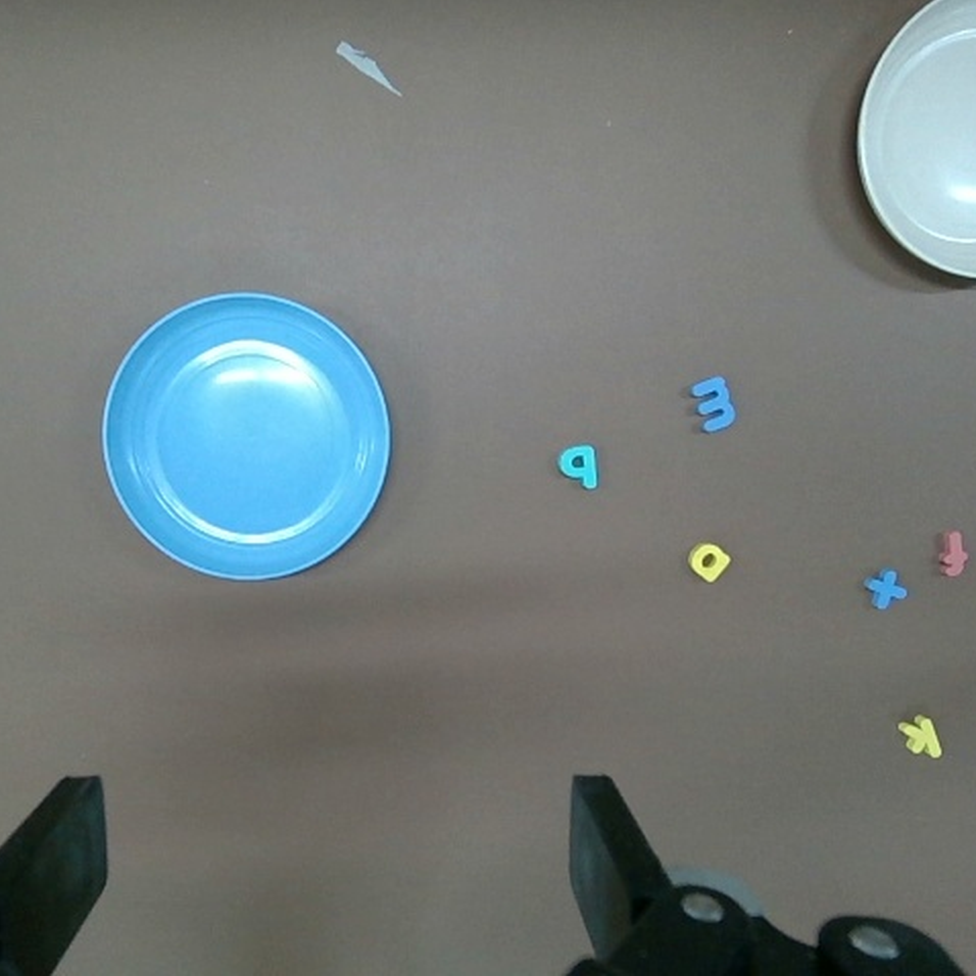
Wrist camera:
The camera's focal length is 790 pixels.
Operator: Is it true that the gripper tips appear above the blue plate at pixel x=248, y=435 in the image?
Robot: No.
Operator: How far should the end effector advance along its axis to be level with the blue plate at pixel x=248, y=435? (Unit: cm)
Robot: It's 40.4 cm.
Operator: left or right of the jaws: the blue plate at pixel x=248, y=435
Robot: From what I can see, left.
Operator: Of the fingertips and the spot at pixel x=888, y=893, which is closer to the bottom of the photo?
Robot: The spot at pixel x=888, y=893 is closer to the bottom edge than the fingertips.
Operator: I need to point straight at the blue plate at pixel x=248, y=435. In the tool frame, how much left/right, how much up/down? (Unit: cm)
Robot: You'd move 9.1 cm to the left and 6.9 cm up.
